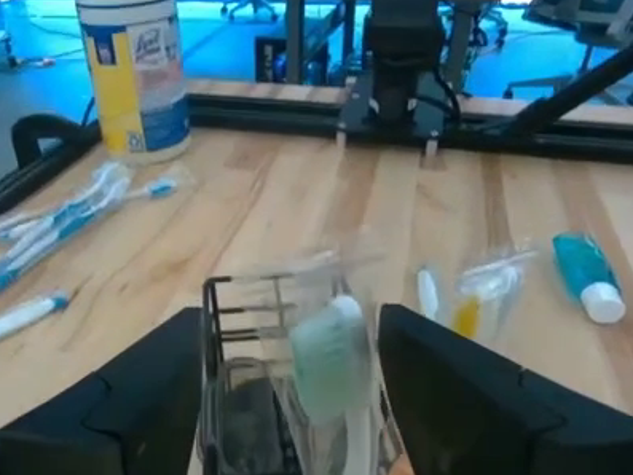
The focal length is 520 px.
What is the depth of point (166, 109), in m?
0.59
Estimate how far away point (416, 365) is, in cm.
8.7
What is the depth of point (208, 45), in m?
3.81
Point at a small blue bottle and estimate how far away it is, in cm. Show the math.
Location: (585, 270)
Edge pixels: (567, 288), (609, 266)
Size in the image = sqrt((609 - 567)^2 + (288 - 266)^2) = 47 px
Physical size: about 3.5 cm
Depth = focal length * physical size / size in the image = 520 * 3.5 / 47 = 38.7 cm
